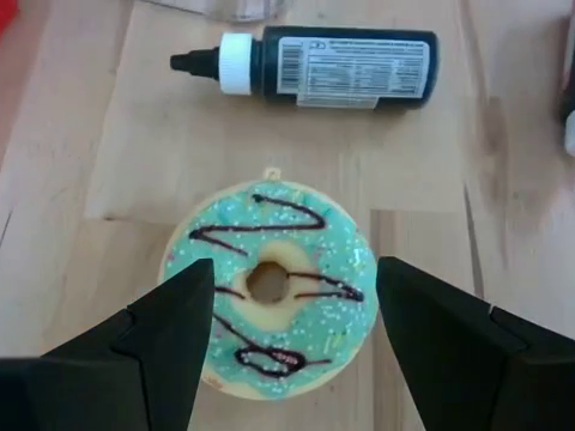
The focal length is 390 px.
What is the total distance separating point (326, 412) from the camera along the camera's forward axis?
0.15 metres

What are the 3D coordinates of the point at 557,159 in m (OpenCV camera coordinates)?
(0.128, -0.026, 0.190)

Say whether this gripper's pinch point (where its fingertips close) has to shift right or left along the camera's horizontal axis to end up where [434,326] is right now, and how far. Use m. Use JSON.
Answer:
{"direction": "right", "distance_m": 0.025}

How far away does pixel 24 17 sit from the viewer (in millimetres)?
210

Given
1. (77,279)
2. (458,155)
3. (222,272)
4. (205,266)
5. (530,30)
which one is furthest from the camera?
(530,30)

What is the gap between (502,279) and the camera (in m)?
0.17

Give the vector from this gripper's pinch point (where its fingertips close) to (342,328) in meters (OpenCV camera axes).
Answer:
(0.013, 0.020, 0.022)

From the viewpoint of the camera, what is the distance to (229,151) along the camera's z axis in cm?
18.7

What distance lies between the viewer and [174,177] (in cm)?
18.2

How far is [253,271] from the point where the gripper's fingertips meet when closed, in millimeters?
39

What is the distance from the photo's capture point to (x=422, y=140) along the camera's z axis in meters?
0.19

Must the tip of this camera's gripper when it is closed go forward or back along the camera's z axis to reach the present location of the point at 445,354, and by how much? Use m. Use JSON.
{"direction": "back", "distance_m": 0.033}

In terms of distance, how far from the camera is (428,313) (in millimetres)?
81

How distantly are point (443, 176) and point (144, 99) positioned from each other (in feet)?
0.50

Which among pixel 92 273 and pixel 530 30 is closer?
pixel 92 273

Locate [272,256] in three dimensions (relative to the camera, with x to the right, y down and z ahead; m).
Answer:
(-0.006, 0.015, 0.139)

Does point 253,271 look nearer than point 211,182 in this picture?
Yes

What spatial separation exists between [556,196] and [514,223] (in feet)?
0.08

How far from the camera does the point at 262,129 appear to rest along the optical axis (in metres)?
0.19

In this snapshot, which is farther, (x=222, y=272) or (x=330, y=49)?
(x=330, y=49)

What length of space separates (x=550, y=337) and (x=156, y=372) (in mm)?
65

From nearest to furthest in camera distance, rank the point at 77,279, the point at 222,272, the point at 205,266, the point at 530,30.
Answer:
the point at 205,266, the point at 222,272, the point at 77,279, the point at 530,30

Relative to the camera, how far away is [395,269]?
9.8 centimetres

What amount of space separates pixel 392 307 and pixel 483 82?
15.8 cm

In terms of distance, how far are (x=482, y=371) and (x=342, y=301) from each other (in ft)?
0.23

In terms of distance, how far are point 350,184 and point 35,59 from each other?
18.0 centimetres

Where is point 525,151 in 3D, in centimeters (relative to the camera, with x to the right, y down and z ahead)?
(11.3, -3.1, 19.1)
